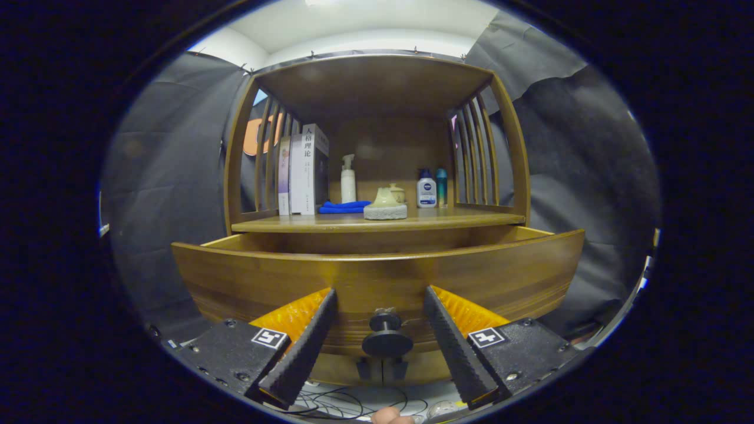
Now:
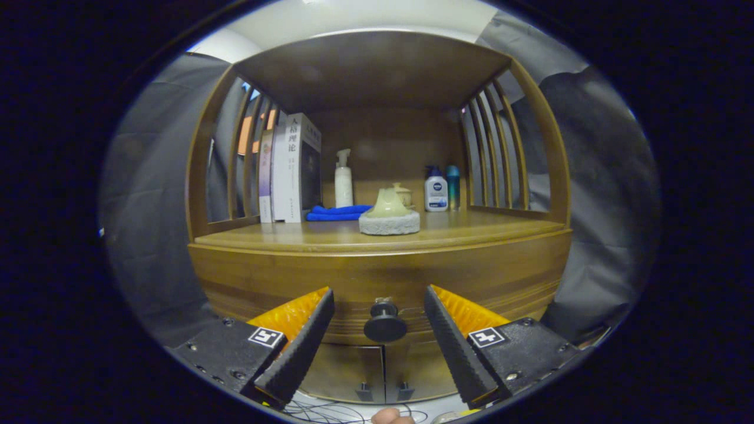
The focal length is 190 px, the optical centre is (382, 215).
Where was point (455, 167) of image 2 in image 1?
[443, 170]
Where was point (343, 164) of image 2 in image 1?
[347, 166]
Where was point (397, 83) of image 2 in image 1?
[395, 98]
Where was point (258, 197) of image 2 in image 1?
[273, 194]
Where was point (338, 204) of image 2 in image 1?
[344, 200]
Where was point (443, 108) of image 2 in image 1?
[434, 118]
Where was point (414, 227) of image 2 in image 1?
[402, 214]
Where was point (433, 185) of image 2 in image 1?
[423, 185]
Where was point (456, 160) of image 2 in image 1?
[445, 164]
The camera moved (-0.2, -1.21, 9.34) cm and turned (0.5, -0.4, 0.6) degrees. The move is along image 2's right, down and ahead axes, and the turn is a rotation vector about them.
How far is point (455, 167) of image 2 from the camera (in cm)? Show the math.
Match in image 1: (443, 170)
Lens distortion: too large to triangulate
Depth by eye ~ 47.2 cm
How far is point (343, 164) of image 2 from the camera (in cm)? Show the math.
Match in image 1: (347, 166)
Lens distortion: too large to triangulate
Depth by eye ~ 46.1 cm
